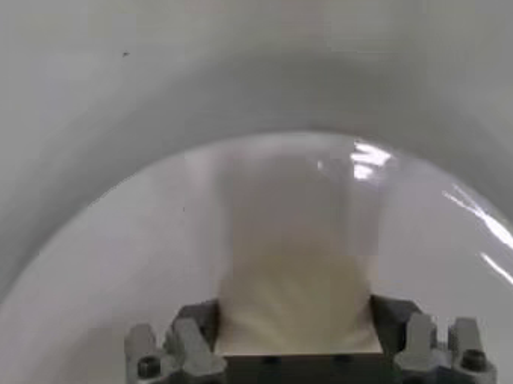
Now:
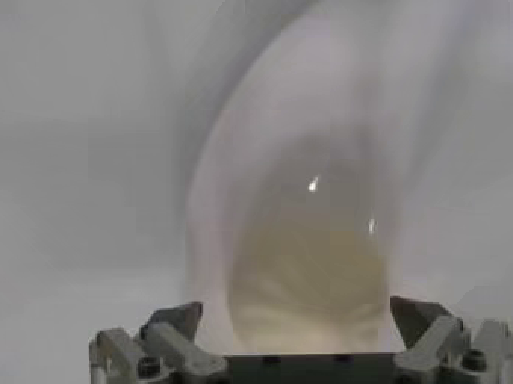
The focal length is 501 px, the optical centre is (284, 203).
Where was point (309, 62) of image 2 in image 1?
[94, 251]
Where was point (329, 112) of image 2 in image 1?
[122, 296]
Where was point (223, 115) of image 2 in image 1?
[2, 314]
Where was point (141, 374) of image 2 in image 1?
on the gripper
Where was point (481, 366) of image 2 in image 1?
on the gripper
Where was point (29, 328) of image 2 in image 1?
out of view
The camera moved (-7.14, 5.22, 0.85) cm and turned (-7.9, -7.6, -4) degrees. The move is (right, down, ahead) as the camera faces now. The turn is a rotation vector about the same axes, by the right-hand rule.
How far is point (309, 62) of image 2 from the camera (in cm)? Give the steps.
In image 1: (94, 251)
Lens distortion: small
With the camera's turn undone = (94, 251) rotated by (7.9, 7.6, 4) degrees = (167, 171)
Shift in x = 167 - 309 = -142 px
Pixels from centre = 167 - 284 = -117 px
Depth = (focal length × move right - pixels from centre × move ahead) / shift = (501 × (-7.14) - (-117) × 0.85) / (-142) = (-3577.14 - (-99.45)) / (-142) = -3477.69 / (-142) = 24.5 cm
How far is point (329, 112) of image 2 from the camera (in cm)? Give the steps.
In image 1: (122, 296)
Lens distortion: small
With the camera's turn undone = (122, 296) rotated by (7.9, 7.6, 4) degrees = (191, 215)
Shift in x = 191 - 329 = -138 px
Pixels from centre = 191 - 284 = -93 px
Depth = (focal length × move right - pixels from centre × move ahead) / shift = (501 × (-7.14) - (-93) × 0.85) / (-138) = (-3577.14 - (-79.05)) / (-138) = -3498.09 / (-138) = 25.3 cm
